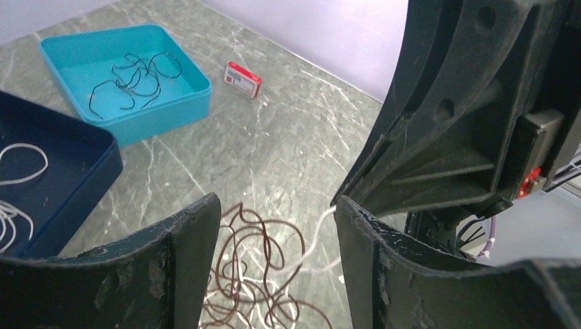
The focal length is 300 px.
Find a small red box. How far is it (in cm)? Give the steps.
Location: (240, 78)
Endpoints: (225, 70), (259, 89)
Size in pixels = √((259 - 225)² + (89 - 70)²) = 39 px
Actual size ≈ 7.3 cm
Distance from the camera = focal length · actual size / size in pixels = 300 · 7.3 / 39 = 56.2 cm
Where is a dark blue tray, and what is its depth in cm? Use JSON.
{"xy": [79, 147], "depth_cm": 39.8}
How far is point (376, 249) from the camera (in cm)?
8.3
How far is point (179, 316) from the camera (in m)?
0.095
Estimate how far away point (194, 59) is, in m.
0.575
